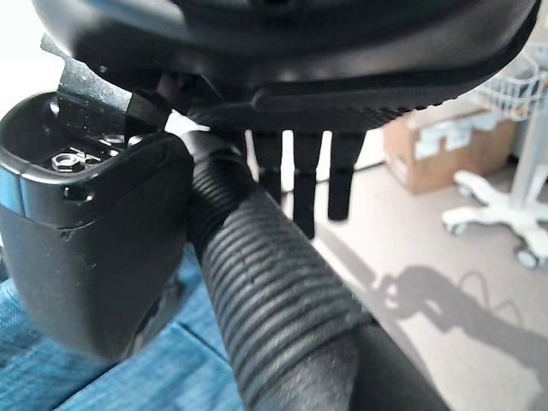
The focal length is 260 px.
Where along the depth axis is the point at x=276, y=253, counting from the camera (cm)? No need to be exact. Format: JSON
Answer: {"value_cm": 6}
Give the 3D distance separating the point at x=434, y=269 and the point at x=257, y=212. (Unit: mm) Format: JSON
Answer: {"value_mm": 940}
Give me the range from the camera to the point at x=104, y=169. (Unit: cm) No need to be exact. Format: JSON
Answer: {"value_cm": 6}
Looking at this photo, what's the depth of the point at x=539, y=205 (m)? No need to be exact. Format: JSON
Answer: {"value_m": 0.78}
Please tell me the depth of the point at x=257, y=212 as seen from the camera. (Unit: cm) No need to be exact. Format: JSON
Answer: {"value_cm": 7}
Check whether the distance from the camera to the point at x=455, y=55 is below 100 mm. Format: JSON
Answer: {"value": true}
